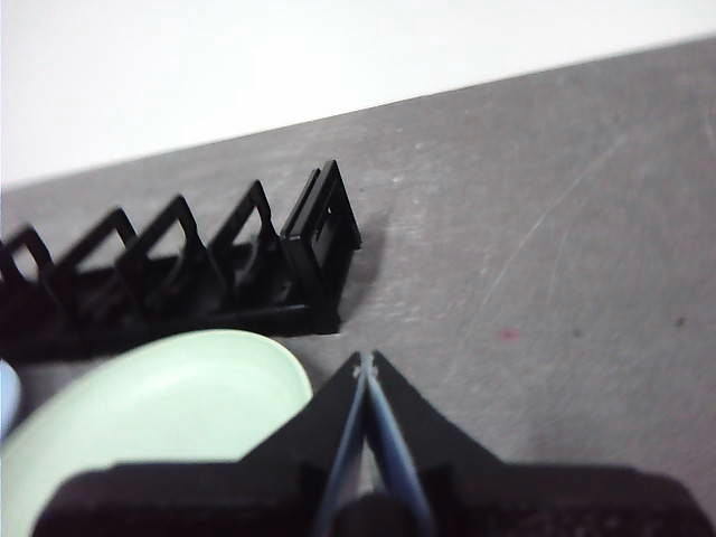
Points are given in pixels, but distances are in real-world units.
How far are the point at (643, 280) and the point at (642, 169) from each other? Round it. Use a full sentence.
From the point at (643, 280) to the point at (642, 169) it is 15 centimeters.

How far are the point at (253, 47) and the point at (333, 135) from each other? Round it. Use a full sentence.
From the point at (253, 47) to the point at (333, 135) it is 19 centimeters.

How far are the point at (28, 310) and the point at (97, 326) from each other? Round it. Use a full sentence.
From the point at (28, 310) to the point at (97, 326) it is 12 centimeters.

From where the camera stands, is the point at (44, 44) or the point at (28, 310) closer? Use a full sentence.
Between the point at (28, 310) and the point at (44, 44), the nearer to the camera turns out to be the point at (28, 310).

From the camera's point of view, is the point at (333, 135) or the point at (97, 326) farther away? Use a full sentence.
In terms of distance to the camera, between the point at (97, 326) and the point at (333, 135) the larger belongs to the point at (333, 135).

